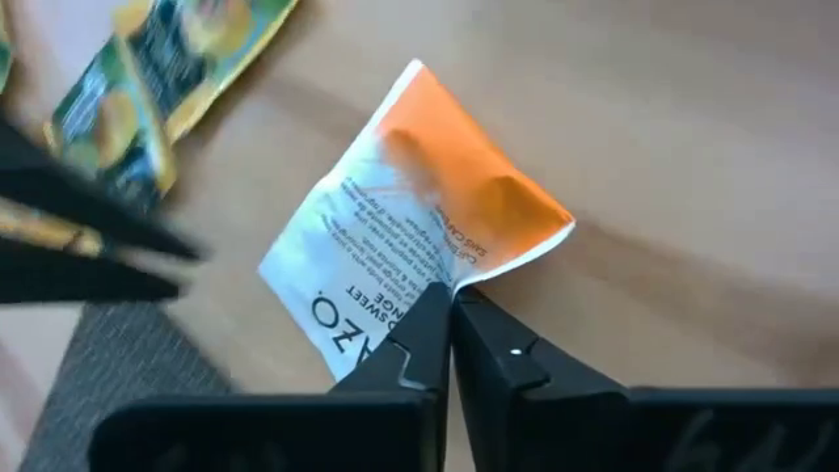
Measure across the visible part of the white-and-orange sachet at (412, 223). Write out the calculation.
True size ≈ 7.8 cm
Opposite edges: (303, 331), (493, 144)
Size in pixels = √((493 - 303)² + (331 - 144)²) = 267 px
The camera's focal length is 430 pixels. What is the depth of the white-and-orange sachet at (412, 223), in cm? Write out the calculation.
Depth = focal length · true size / size in pixels = 430 · 7.8 / 267 = 12.6 cm
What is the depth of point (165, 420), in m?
0.033
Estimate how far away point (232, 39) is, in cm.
14.9
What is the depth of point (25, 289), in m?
0.090
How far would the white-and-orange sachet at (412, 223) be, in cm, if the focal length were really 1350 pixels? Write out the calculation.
Depth = focal length · true size / size in pixels = 1350 · 7.8 / 267 = 39.4 cm
